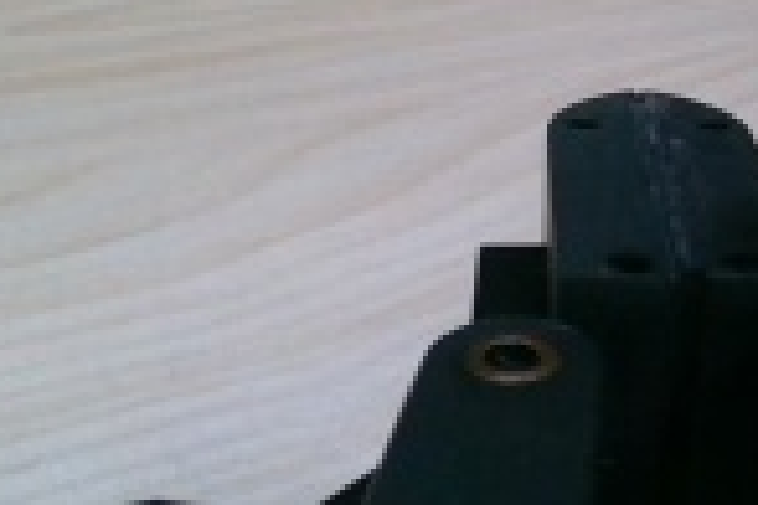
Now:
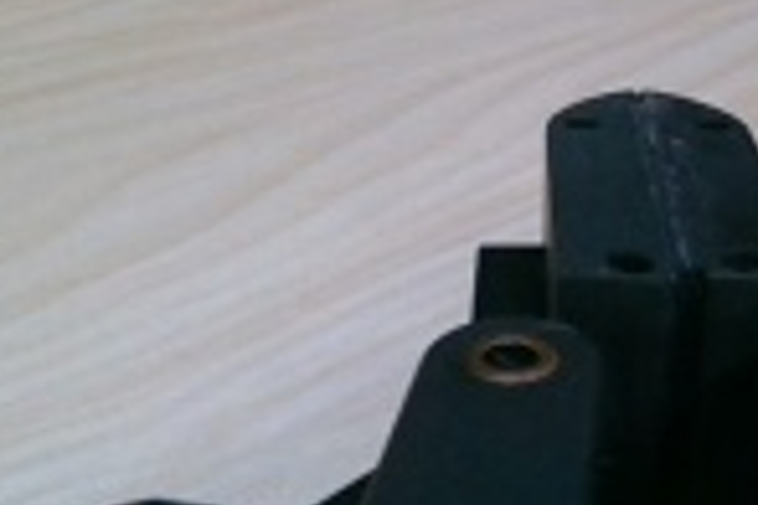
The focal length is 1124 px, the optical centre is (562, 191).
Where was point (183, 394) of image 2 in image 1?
[368, 357]
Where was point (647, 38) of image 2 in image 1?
out of view
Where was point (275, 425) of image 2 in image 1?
hidden
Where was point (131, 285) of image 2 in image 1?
[319, 249]
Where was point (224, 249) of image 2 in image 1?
[404, 223]
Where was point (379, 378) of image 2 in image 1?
hidden
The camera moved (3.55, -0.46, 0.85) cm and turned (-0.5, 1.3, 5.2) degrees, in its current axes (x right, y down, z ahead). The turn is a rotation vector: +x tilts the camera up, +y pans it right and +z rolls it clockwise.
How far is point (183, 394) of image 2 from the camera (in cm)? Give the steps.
Match in image 1: (368, 357)
Lens distortion: small
Without the rotation = (368, 357) rotated by (0.5, -1.3, -5.2) degrees = (357, 366)
Disparity in x = 357 - 183 = 174 px
Pixels from centre = 357 - 562 = -205 px
Depth = (focal length * move right - pixels from centre * move ahead) / disparity = (1124 * 3.55 - (-205) * 0.85) / 174 = (3990.2 - (-174.25)) / 174 = 4164.45 / 174 = 23.9 cm
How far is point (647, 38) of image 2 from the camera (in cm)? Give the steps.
Match in image 1: out of view, so can't triangulate
Depth by eye ≈ 34.7 cm
